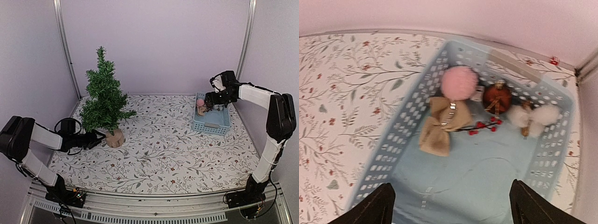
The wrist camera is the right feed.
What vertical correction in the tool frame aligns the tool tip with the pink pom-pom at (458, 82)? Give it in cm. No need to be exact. Looks like 3cm up.
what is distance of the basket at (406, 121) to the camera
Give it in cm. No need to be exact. Estimated at 20cm.
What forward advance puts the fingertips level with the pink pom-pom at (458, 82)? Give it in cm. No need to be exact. Close to 16cm.
